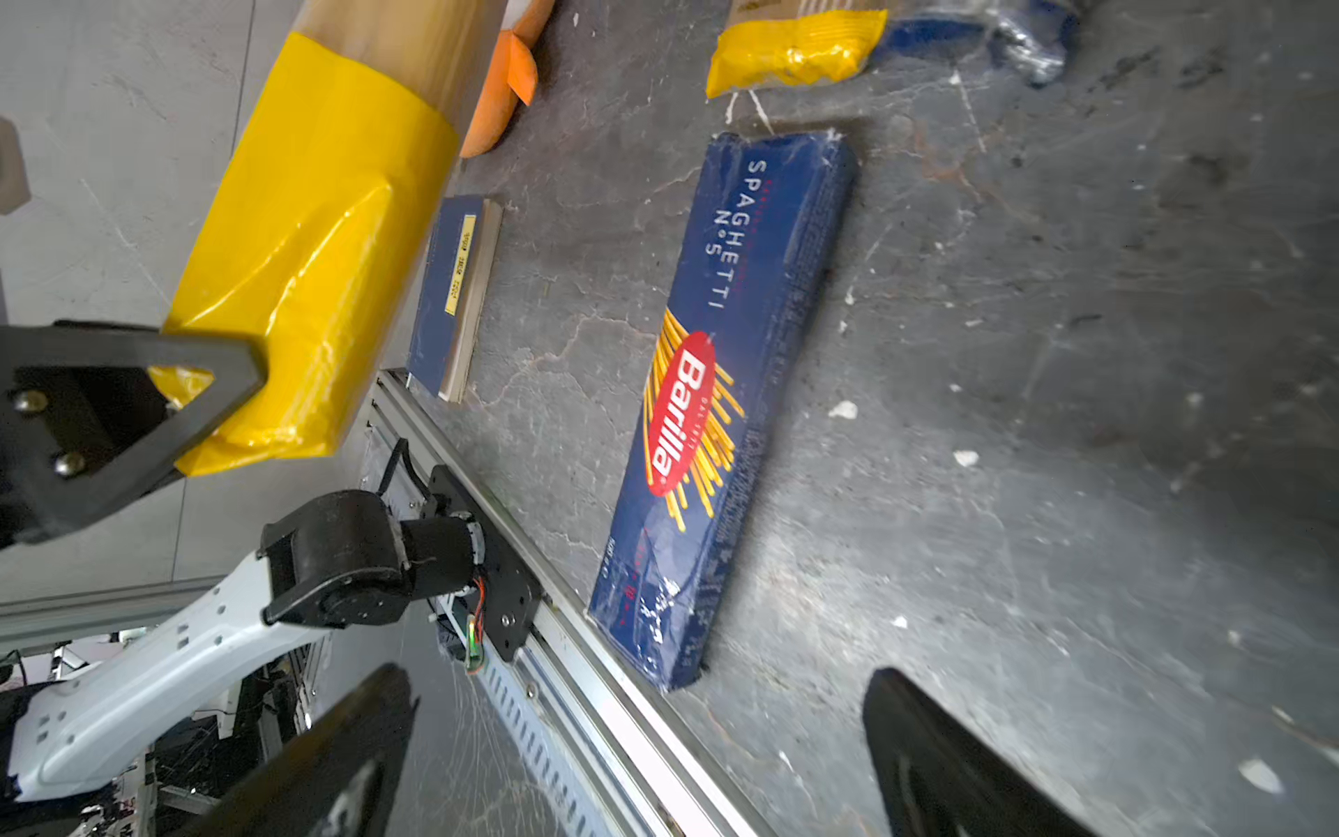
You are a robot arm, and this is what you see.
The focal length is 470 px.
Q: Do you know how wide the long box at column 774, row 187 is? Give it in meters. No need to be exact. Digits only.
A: 0.07
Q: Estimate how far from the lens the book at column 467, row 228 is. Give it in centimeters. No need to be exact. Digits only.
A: 45
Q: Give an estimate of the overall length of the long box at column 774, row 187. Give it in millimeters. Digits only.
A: 264
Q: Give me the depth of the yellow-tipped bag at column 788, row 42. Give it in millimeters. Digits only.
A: 224
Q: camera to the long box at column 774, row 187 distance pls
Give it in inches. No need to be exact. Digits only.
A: 9
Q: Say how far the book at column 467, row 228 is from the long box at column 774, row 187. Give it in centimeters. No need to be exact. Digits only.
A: 33
